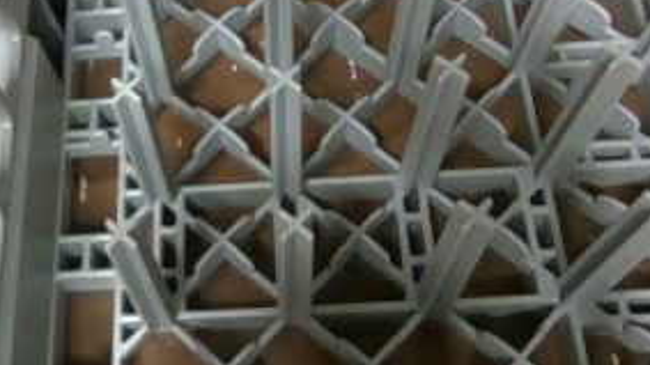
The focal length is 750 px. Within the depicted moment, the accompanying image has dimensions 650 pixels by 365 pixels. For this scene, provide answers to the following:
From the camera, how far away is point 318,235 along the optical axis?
309 mm

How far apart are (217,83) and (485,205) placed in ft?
0.540

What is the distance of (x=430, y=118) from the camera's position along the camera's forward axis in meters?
0.270

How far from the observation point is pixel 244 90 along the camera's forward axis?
34.6 centimetres

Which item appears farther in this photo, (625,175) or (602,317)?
(625,175)

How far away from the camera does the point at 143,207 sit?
306 millimetres

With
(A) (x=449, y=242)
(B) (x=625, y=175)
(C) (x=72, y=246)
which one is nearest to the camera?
(A) (x=449, y=242)

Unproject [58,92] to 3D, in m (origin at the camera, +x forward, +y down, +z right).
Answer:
(0.320, -0.040, -0.117)

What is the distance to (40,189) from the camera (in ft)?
0.947

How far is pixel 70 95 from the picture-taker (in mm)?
333

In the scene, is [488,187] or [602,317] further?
[488,187]

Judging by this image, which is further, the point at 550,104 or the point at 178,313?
the point at 550,104

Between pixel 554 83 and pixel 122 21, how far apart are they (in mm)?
196

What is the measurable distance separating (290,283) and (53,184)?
11.8 cm

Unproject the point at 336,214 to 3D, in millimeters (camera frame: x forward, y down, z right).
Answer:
(303, 13, 4)

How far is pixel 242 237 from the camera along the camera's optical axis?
0.994 ft

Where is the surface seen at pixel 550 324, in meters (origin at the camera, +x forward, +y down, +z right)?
(0.292, 0.054, 0.084)

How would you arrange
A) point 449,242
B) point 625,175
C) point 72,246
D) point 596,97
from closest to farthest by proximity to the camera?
1. point 449,242
2. point 596,97
3. point 72,246
4. point 625,175

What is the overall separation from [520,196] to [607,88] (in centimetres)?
6.1

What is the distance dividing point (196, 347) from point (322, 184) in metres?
0.086

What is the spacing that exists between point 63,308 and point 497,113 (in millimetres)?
203

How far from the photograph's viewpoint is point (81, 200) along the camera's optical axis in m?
0.321

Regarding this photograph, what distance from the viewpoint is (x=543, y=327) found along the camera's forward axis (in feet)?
0.958
